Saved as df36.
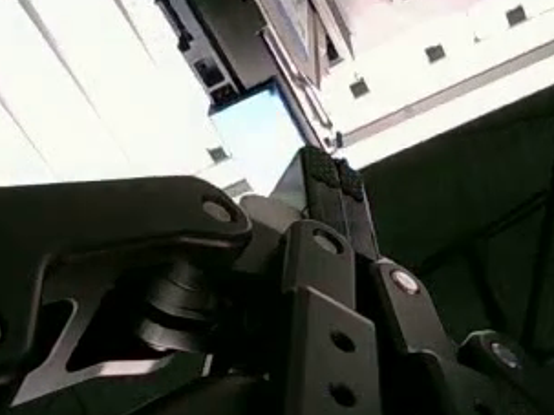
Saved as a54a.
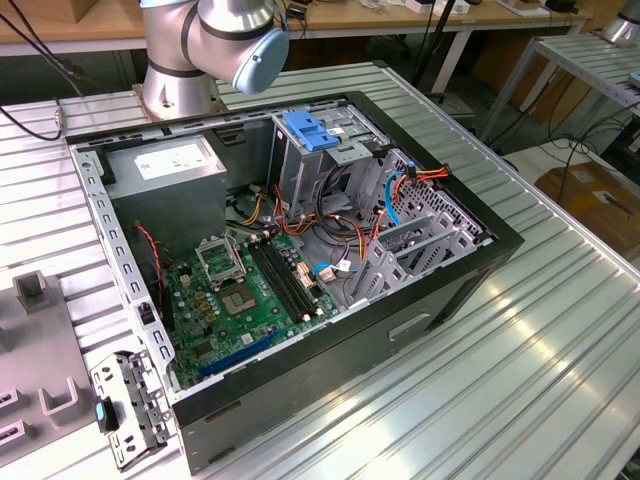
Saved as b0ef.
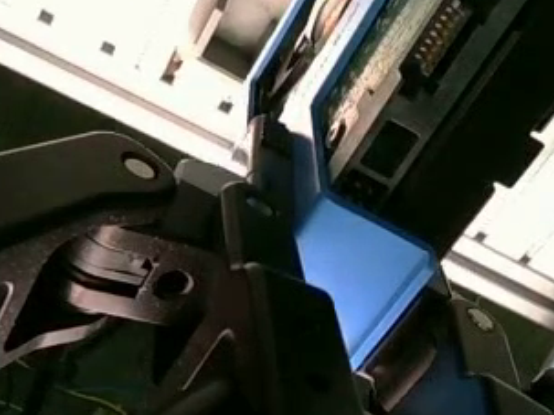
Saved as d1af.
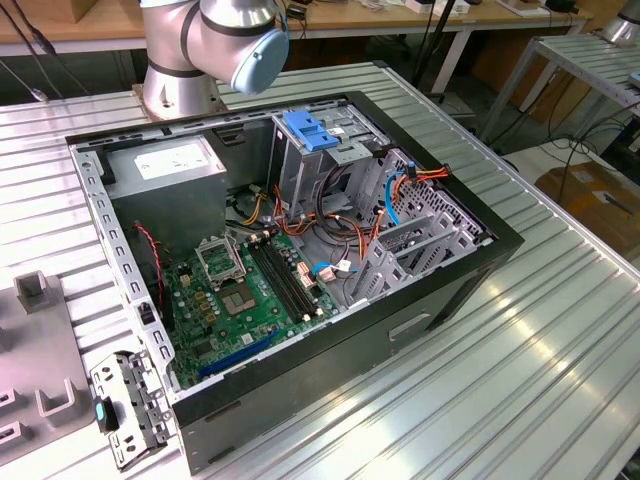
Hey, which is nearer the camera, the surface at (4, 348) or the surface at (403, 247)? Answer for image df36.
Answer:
the surface at (4, 348)
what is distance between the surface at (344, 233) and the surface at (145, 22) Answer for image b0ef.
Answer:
0.35 m
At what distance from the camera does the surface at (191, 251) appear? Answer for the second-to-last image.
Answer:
0.11 m
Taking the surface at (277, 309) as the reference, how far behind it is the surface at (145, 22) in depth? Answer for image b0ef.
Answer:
0.35 m
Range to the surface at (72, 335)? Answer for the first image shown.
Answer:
0.10 m
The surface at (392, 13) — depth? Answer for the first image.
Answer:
0.33 m
